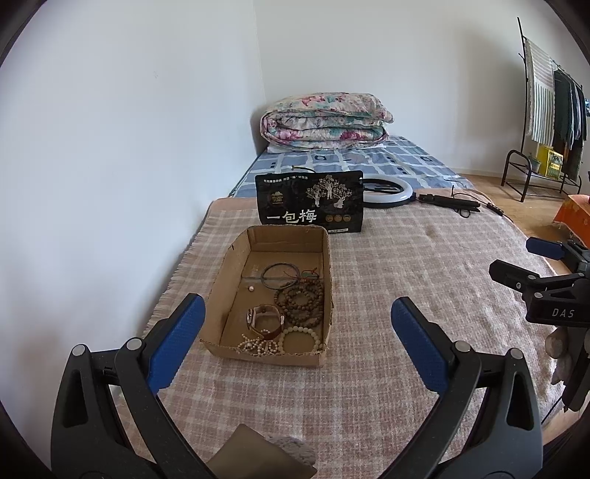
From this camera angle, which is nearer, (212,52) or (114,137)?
(114,137)

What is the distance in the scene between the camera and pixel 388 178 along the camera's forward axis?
75.9cm

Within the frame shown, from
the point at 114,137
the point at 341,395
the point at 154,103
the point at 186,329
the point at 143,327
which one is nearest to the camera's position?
the point at 186,329

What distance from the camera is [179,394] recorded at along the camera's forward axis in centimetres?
23.5

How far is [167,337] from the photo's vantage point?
0.210 ft

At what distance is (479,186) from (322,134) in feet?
4.693

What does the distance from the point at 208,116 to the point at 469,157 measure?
211.9 centimetres

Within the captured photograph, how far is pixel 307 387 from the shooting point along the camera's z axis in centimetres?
24.9

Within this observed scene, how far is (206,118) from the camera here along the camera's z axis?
62.9 centimetres

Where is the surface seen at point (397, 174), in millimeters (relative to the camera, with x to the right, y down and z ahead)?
(417, -238, 852)

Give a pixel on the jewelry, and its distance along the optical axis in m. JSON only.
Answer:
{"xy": [291, 313], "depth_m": 0.342}

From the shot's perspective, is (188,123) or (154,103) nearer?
(154,103)

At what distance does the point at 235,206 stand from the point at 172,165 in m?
0.244

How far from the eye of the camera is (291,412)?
0.220 m

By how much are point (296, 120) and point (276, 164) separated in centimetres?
29.4

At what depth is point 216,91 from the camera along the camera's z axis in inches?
26.55

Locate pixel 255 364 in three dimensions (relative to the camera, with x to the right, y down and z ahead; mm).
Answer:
(-57, 188, 281)

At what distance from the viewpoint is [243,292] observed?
1.290 ft

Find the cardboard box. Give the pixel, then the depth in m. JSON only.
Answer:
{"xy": [229, 291], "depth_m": 0.370}
